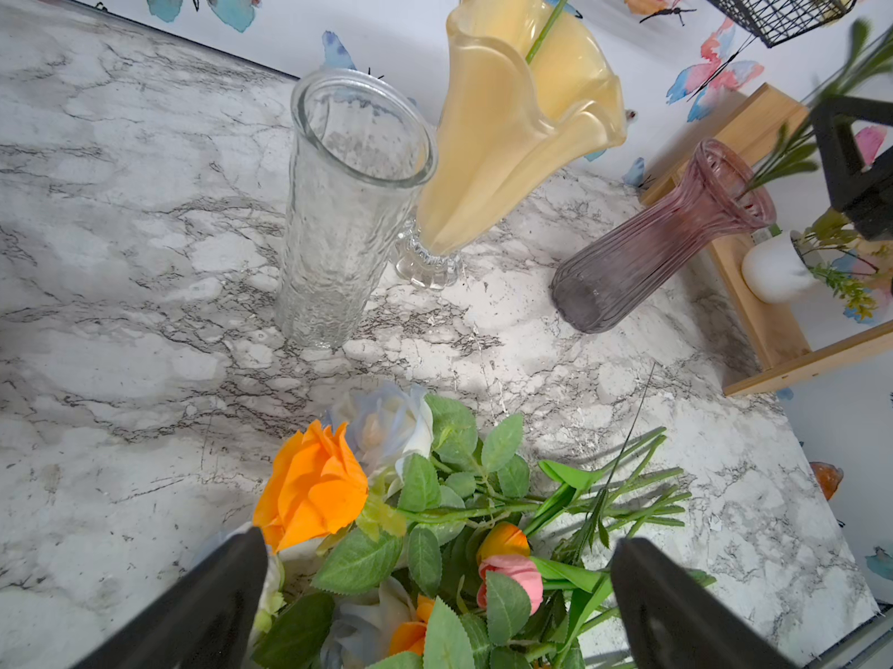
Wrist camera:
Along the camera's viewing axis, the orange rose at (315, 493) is 19.4 centimeters out.
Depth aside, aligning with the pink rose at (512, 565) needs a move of 5.0 centimeters to the right and 14.9 centimeters down.
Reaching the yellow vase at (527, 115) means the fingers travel 5.3 centimeters to the right, 9.9 centimeters up and 19.1 centimeters forward.
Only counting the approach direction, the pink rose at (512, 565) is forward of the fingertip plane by 9.7 centimeters.
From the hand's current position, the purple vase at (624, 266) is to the right.
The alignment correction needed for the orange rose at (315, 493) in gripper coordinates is 6.3 centimeters to the left and 6.5 centimeters down.
